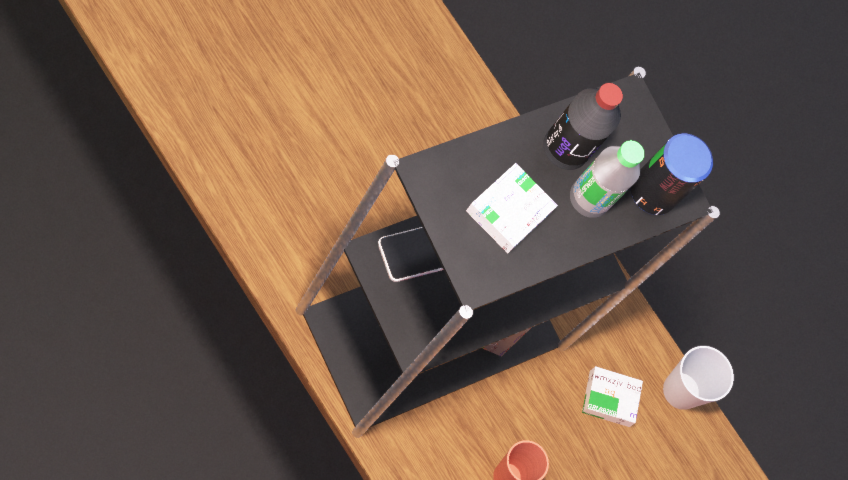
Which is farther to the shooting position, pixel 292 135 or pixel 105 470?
pixel 105 470

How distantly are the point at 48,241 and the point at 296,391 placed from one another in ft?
1.845

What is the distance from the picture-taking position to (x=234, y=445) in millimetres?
3276

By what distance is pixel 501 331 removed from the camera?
245.5 cm

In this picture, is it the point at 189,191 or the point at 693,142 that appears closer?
the point at 693,142

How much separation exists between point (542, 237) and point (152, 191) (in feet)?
4.647

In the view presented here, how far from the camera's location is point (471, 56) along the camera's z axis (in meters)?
2.961

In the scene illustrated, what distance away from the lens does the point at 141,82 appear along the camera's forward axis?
2786 mm

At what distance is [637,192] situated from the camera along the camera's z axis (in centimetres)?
221.4

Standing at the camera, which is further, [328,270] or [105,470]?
[105,470]

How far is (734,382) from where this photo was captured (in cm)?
359.8

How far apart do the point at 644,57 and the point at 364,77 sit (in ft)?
3.640

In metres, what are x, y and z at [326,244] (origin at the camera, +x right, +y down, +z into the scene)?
(-0.158, 0.007, 2.770)

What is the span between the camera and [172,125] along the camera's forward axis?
277.3 centimetres

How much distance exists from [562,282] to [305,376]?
453 mm

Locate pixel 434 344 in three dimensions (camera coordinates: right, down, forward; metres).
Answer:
(0.014, 0.136, 2.228)

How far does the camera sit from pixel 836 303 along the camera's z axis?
372.8 cm
